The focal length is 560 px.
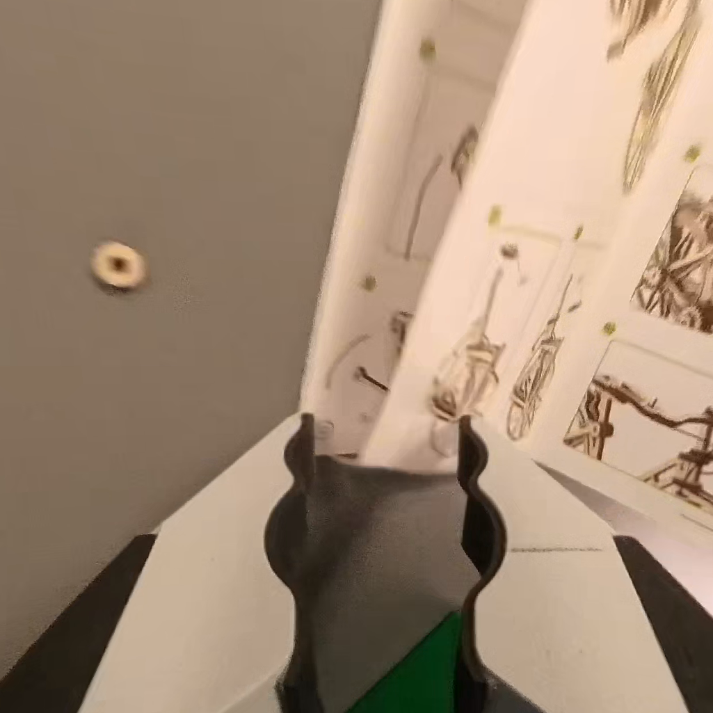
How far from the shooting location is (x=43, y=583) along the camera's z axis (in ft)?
0.498

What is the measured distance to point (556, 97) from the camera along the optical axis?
141mm

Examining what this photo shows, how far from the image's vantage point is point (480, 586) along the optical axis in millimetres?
83

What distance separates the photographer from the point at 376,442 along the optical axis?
0.518 ft

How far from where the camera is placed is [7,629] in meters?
0.153

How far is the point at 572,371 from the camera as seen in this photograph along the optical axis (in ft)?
0.609

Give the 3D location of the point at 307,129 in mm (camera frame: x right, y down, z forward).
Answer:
(-9, -46, 135)

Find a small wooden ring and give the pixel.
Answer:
[116, 266]

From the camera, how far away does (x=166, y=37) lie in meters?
0.120

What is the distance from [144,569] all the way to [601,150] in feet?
0.482

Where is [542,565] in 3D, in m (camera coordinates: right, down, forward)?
(0.030, 0.033, 0.081)

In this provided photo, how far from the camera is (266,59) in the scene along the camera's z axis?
12.7cm
